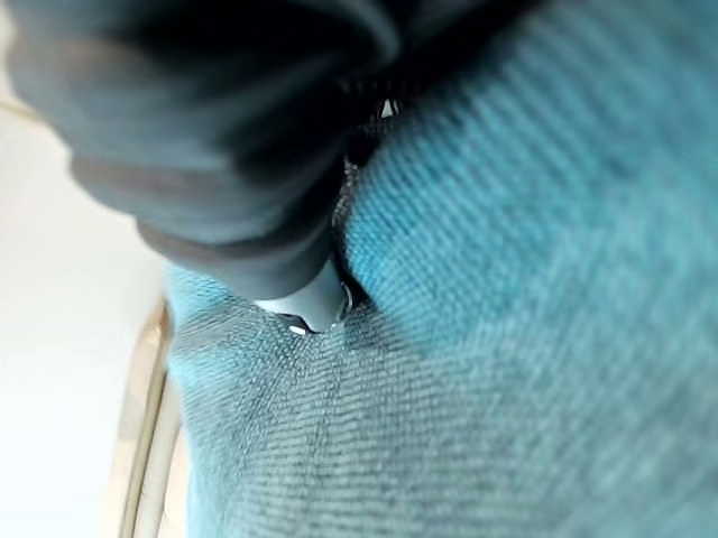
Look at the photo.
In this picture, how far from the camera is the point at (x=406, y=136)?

9.3 centimetres or so.

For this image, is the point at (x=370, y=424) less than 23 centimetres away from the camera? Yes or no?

yes

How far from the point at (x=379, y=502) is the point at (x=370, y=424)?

Close to 2.1 centimetres.

